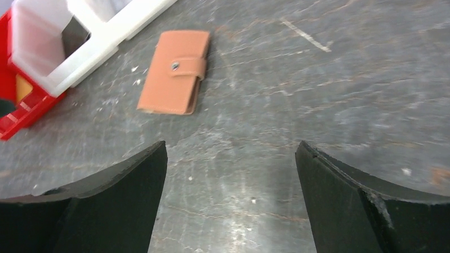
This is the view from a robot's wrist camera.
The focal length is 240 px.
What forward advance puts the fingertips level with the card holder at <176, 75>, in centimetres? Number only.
12.8
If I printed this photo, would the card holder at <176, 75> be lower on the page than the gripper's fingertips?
no
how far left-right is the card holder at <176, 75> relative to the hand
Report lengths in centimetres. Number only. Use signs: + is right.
-6.3
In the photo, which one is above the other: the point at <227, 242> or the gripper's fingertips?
the gripper's fingertips
